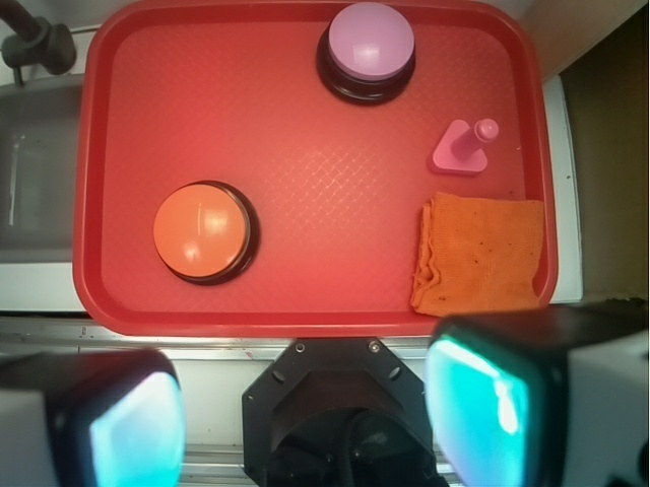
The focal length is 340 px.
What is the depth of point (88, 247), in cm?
27.5
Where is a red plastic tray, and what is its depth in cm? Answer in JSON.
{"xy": [296, 303], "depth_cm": 28.4}
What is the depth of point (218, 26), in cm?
29.7
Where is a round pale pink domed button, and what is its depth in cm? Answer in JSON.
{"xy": [367, 43], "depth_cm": 26.3}
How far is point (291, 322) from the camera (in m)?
0.276
